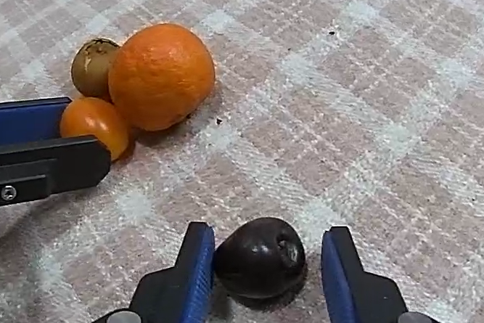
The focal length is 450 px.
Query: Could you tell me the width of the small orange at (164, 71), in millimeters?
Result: 38
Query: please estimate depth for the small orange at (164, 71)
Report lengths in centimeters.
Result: 14.4
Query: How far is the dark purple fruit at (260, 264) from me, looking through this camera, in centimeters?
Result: 11.2
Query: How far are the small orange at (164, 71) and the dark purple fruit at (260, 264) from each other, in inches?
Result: 2.8
